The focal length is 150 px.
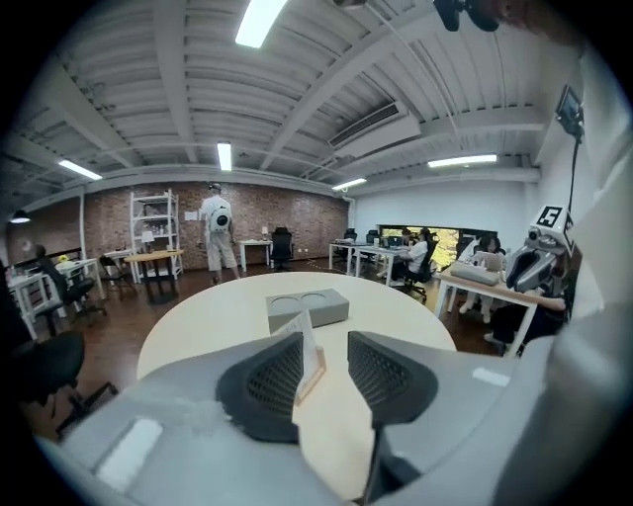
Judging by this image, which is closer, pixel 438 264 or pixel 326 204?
pixel 438 264

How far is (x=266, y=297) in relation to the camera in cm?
42.9

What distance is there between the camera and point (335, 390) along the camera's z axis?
21.7cm

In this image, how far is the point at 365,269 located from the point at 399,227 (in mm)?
1558

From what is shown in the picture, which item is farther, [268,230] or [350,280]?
[268,230]

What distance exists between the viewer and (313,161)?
330.2 cm

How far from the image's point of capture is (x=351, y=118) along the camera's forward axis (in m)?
1.830

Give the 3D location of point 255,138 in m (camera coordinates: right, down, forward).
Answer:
(-1.222, -2.257, 2.314)

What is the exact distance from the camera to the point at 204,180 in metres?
2.910

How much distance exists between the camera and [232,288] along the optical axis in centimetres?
64.3

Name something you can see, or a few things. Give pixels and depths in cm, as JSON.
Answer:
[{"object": "card", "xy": [308, 335], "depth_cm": 21.9}]

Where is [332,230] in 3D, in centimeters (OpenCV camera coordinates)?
(46.1, -87.9, 510.3)

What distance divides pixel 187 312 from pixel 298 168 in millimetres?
4145

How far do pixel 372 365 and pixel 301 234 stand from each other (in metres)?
4.551

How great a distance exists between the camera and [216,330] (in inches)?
13.65

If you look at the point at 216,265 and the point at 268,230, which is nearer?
the point at 216,265

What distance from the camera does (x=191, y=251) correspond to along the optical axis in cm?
305.5

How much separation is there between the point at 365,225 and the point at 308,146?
9.966ft
